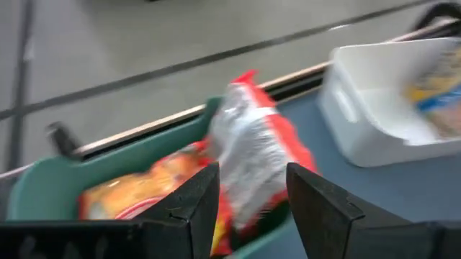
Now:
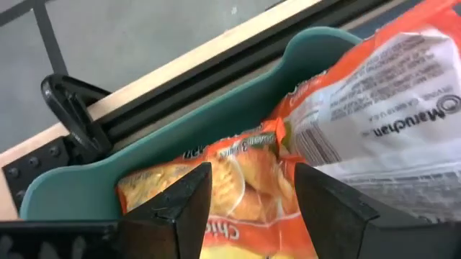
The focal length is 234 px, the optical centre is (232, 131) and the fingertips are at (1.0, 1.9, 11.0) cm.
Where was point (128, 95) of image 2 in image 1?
[102, 142]
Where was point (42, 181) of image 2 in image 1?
[37, 166]
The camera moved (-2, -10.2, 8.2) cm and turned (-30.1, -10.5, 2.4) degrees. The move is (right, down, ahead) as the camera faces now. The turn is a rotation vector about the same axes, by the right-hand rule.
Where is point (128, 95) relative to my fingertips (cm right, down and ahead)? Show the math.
Same point in image 1: (102, 142)
Lens distortion: small
Without the rotation = (102, 142) rotated by (30.1, 10.5, -2.4) degrees = (141, 19)
Shift in y = 19 − 95 = -76 px
Pixels from centre = 19 − 131 = -112 px
Depth = (focal length × move down − pixels from centre × move ahead) ÷ shift = (234 × (-10.2) − (-112) × 8.2) ÷ (-76) = (-2386.8 − (-918.4)) ÷ (-76) = -1468.4 ÷ (-76) = 19.3 cm
Right of the camera = (x − centre x) × depth ÷ focal length = (128 − 232) × 19.3 ÷ 234 = -8.6 cm
Down from the camera = (y − centre y) × depth ÷ focal length = (95 − 131) × 19.3 ÷ 234 = -3.0 cm
Offset = (right, down, depth) − fingertips = (-8.6, -3.0, 19.3) − (1.0, 1.9, 11.0) = (-9.6, -4.9, 8.3) cm
If I closed now, would that point be between the fingertips? no
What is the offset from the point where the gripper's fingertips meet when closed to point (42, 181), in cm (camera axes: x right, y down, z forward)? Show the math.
Same point in image 1: (37, 166)
Lens distortion: small
Without the rotation = (37, 166) rotated by (30.1, 10.5, -2.4) degrees = (92, 49)
Shift in y = 49 − 181 = -132 px
Pixels from centre = 49 − 131 = -82 px
Depth = (focal length × move down − pixels from centre × move ahead) ÷ shift = (234 × (-10.2) − (-82) × 8.2) ÷ (-132) = (-2386.8 − (-672.4)) ÷ (-132) = -1714.4 ÷ (-132) = 13.0 cm
Right of the camera = (x − centre x) × depth ÷ focal length = (42 − 232) × 13.0 ÷ 234 = -10.6 cm
Down from the camera = (y − centre y) × depth ÷ focal length = (181 − 131) × 13.0 ÷ 234 = 2.8 cm
Offset = (right, down, depth) − fingertips = (-10.6, 2.8, 13.0) − (1.0, 1.9, 11.0) = (-11.6, 0.9, 2.0) cm
If I closed now, would that point be between the fingertips? no
